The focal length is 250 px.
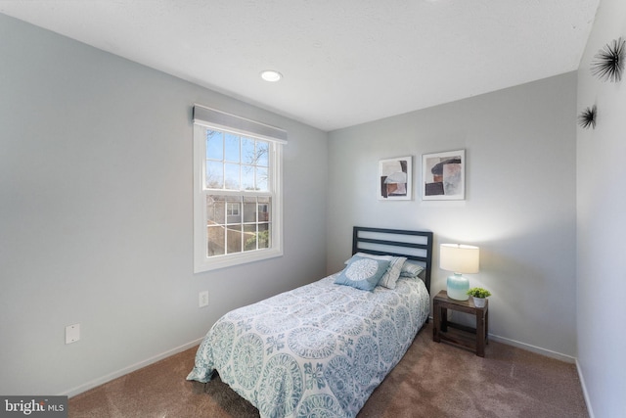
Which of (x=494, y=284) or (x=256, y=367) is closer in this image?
(x=256, y=367)

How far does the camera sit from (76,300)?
1686 millimetres

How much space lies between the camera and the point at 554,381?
71.4 inches

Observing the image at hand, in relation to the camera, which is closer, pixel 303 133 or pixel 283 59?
pixel 283 59

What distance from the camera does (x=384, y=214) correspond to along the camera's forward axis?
3.08 m

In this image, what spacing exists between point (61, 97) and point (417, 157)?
9.94 ft

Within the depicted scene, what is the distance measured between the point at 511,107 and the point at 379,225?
1711 mm

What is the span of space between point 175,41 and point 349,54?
118 cm

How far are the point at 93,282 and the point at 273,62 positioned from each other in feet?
6.64

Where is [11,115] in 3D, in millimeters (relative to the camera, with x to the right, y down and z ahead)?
(-1745, -543, 1463)

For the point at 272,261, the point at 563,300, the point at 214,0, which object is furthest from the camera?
the point at 272,261

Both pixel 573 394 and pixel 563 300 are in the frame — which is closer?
pixel 573 394

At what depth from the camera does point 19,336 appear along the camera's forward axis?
1.49 m

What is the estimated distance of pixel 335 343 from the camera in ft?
4.91

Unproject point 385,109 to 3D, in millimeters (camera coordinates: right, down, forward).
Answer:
(809, -1108, 2811)

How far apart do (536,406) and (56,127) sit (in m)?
3.49

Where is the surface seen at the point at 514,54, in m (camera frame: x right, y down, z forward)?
(1.44, -1.10, 1.81)

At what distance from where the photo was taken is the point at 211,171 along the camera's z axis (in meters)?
2.43

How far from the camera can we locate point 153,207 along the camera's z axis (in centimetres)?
202

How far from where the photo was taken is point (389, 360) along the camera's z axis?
6.14 ft

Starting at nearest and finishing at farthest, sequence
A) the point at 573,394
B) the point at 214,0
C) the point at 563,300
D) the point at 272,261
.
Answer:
the point at 214,0 < the point at 573,394 < the point at 563,300 < the point at 272,261

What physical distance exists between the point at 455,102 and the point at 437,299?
196 centimetres

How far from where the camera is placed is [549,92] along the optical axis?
6.93 feet
